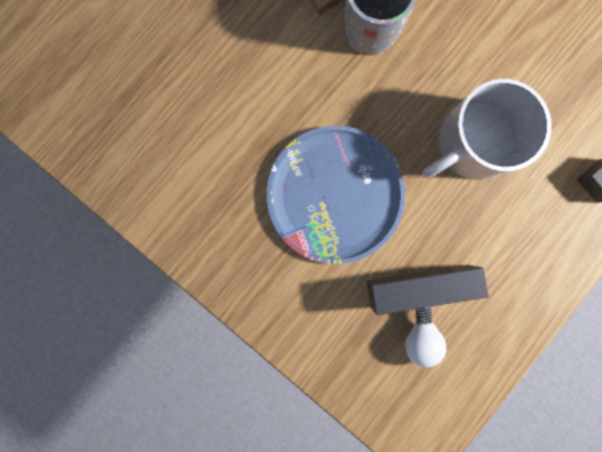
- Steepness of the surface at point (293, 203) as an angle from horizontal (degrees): 0°
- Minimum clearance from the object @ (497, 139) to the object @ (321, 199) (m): 0.024 meters
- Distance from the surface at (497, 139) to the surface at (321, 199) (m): 0.191 meters
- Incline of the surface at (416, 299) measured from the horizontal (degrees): 0°
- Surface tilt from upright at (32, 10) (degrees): 90°
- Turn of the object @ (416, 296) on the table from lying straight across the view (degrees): 9°
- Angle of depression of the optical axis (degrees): 88°
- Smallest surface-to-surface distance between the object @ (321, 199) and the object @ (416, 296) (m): 0.022 meters
